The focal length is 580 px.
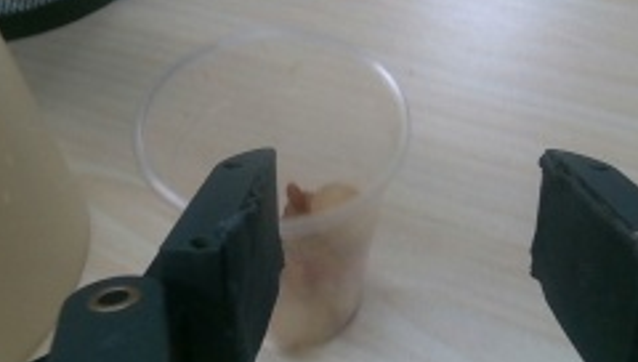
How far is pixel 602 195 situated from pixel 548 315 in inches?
5.75

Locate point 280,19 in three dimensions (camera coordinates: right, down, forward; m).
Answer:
(-0.021, -0.089, 0.318)

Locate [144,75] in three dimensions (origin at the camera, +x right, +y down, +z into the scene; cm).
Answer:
(-8.9, -5.4, 29.9)

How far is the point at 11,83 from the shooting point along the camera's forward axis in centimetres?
19.2

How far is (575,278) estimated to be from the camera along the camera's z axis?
84 millimetres

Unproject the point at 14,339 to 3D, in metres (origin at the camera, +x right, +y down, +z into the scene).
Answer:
(-0.103, 0.054, 0.204)

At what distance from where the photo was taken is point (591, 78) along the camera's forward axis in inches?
10.99

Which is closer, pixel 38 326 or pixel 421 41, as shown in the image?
pixel 38 326

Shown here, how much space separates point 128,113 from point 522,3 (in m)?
0.22

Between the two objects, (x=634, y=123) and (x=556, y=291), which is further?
(x=634, y=123)

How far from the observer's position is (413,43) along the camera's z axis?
300mm

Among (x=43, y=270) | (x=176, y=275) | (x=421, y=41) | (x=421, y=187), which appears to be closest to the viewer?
(x=176, y=275)

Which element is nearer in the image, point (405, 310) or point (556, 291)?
point (556, 291)

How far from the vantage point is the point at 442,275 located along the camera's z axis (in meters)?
0.22

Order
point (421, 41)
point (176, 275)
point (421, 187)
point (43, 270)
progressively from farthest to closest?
point (421, 41), point (421, 187), point (43, 270), point (176, 275)

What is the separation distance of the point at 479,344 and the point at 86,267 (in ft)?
0.51

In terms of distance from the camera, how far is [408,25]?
1.017 feet

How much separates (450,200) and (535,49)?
110 millimetres

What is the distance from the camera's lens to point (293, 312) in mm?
193

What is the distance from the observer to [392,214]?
0.24 metres

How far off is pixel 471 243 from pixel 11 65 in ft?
0.59

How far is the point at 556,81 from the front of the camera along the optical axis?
27.9 centimetres
